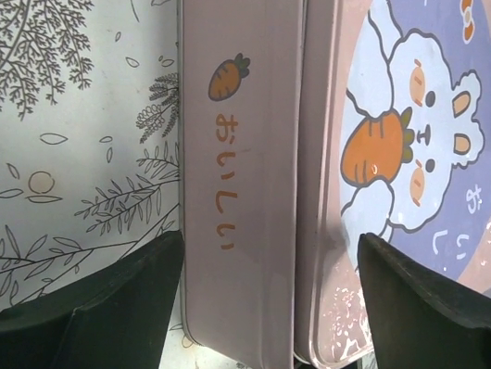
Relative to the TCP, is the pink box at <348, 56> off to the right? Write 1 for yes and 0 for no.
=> 1
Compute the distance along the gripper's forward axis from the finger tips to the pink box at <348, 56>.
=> 3.8 cm ahead.
